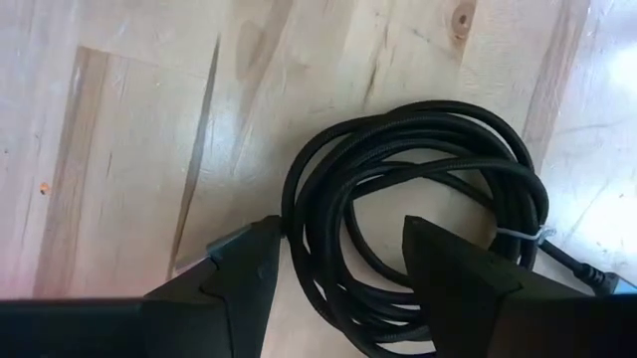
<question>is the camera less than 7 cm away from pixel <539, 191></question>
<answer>no</answer>
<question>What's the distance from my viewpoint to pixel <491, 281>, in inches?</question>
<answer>~2.5 in</answer>
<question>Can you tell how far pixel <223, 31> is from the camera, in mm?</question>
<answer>~111 mm</answer>
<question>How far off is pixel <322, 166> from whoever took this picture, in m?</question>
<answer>~0.112 m</answer>
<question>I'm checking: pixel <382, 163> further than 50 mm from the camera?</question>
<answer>yes</answer>
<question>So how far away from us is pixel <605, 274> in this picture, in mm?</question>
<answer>~131 mm</answer>
